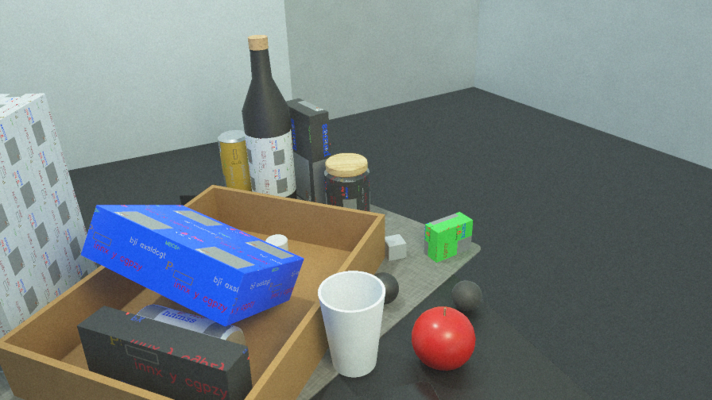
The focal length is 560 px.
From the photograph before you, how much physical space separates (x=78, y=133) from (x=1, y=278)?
0.61 meters

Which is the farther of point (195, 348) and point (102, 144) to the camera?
point (102, 144)

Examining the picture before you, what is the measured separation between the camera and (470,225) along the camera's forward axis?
2.740ft

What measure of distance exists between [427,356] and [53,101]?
0.91 meters

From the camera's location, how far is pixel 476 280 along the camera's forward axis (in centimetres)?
200.3

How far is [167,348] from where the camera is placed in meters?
0.54

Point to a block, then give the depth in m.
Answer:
[395, 248], 0.827 m

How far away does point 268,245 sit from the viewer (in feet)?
2.37

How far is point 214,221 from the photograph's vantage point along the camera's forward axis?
74.6 centimetres

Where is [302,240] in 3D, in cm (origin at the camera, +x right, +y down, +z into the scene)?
(-8.5, 6.4, 88.3)

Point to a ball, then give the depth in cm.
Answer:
(466,295), 71.0 cm

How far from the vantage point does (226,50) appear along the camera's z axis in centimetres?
121.0

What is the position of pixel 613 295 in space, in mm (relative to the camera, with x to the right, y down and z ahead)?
(881, 328, 1906)

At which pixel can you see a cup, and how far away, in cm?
(353,326), 58.7 cm

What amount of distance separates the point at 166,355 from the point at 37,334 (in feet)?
0.67

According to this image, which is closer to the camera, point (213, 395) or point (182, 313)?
point (213, 395)

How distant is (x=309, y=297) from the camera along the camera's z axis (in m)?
0.76

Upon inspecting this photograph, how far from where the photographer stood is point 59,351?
66.3 cm

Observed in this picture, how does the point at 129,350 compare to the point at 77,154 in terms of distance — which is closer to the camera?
the point at 129,350

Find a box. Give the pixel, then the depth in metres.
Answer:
(192, 259), 0.584 metres

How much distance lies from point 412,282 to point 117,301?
0.40 metres
